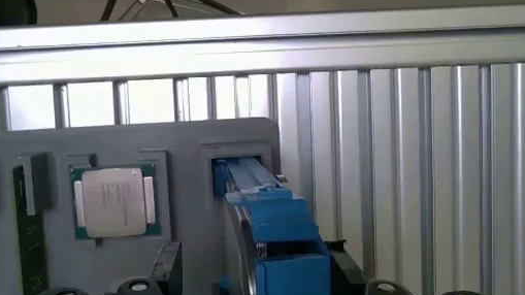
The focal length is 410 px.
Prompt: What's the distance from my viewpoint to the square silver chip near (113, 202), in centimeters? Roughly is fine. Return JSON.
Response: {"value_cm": 25}

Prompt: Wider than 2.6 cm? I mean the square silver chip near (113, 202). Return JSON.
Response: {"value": true}

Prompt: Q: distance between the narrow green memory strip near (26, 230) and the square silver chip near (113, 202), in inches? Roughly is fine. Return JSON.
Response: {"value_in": 2}

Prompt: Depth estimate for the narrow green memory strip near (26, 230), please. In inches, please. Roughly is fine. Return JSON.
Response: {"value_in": 10}

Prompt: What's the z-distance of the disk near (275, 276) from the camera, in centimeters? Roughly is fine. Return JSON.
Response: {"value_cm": 11}

